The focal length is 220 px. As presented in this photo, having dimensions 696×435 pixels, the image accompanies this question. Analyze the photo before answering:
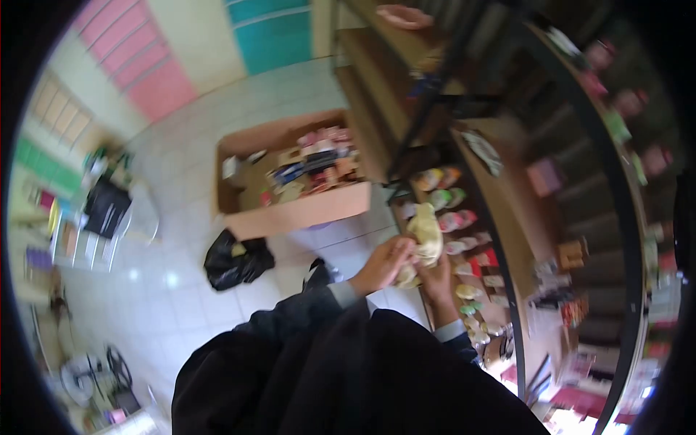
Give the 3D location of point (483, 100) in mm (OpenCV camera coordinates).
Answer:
(458, -424, 571)

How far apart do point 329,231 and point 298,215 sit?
506mm

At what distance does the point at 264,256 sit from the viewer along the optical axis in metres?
1.287

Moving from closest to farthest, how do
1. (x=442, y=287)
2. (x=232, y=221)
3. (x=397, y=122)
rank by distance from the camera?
(x=442, y=287) → (x=232, y=221) → (x=397, y=122)

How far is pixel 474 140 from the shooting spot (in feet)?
1.844

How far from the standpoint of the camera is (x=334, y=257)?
1.317 meters

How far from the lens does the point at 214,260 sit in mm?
1184

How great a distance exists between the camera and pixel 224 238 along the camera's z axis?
3.916 feet

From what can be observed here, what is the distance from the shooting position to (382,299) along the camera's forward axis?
4.195ft

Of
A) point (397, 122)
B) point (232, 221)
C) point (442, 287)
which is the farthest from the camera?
point (397, 122)

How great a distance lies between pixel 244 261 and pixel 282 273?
0.240 metres

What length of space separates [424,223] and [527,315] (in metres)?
0.492

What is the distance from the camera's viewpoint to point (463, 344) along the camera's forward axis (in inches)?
13.07

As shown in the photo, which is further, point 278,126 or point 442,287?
point 278,126

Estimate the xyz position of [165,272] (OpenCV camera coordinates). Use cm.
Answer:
(-130.2, 33.6, 114.7)

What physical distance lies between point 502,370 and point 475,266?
23.61 inches

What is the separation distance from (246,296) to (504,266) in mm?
1302

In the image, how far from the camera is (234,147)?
0.776 meters

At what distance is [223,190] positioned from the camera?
0.733 m

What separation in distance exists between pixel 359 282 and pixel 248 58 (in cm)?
201.2

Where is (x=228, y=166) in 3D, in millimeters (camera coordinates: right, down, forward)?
(-487, -236, 785)

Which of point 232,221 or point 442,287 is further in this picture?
point 232,221

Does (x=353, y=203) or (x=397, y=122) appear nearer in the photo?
(x=353, y=203)
